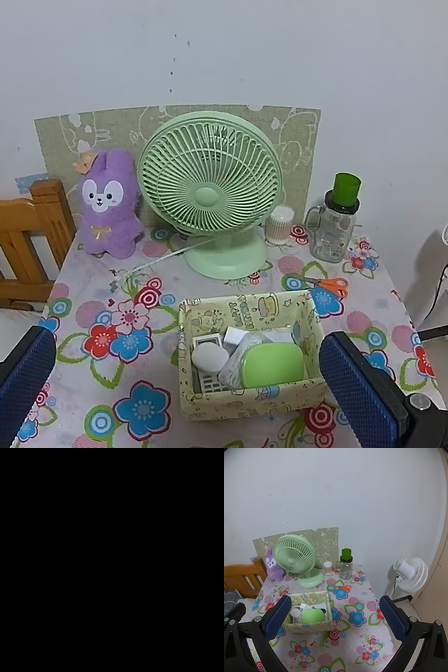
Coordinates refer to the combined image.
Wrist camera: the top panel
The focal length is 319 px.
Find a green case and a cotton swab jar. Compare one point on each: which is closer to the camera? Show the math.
Green case: pixel (273, 366), depth ≈ 38.3 cm
Cotton swab jar: pixel (280, 226), depth ≈ 65.6 cm
Comparison: 38.3 < 65.6
Closer to the camera: green case
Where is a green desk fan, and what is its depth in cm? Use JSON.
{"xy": [213, 192], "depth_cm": 44.5}
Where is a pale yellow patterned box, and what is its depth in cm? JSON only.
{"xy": [252, 402], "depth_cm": 34.4}
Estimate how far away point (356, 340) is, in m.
0.48
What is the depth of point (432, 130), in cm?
56.6
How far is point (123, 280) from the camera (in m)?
0.62
